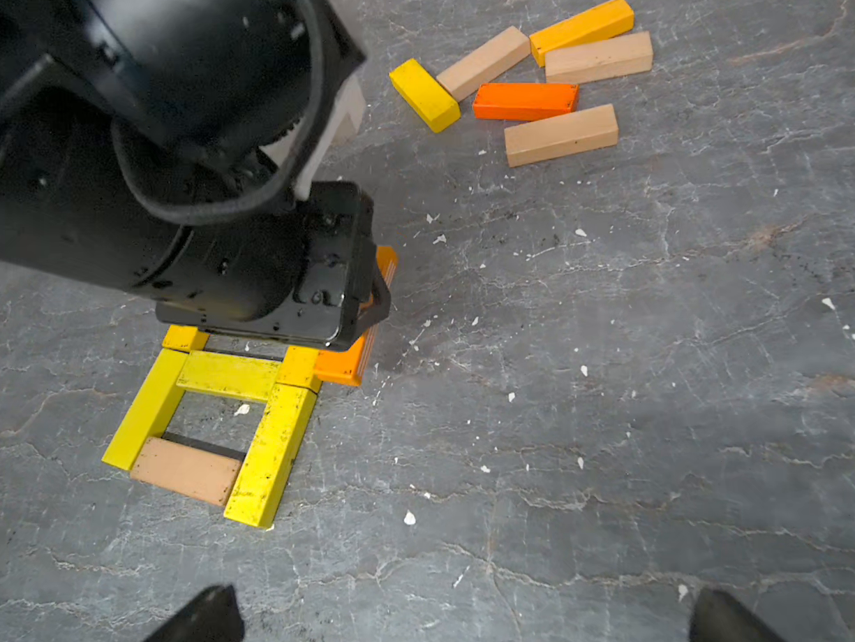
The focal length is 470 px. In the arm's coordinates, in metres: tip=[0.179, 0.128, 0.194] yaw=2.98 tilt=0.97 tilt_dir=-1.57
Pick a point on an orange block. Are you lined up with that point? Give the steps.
Orange block: at (507, 101)
Spot straight below the gripper: (551, 611)
Offset right in the image ≈ -0.011 m
Offset up in the image ≈ 0.370 m
Image right, in the arm's axes = (cos(yaw), sin(yaw)) = (cos(2.98), sin(2.98)) = (-0.987, 0.161)
Image up, in the arm's axes = (-sin(yaw), cos(yaw)) = (-0.161, -0.987)
Move = offset right · image right + offset up · image up = -0.011 · (-0.987, 0.161) + 0.370 · (-0.161, -0.987) = (-0.049, -0.367) m
Target = tip + move = (0.179, 0.128) + (-0.049, -0.367) = (0.130, -0.239) m
Length of the move = √((-0.049)² + (-0.367)²) = 0.370 m
Lined up (within 0.02 m)? 0.370 ≥ 0.02, so no
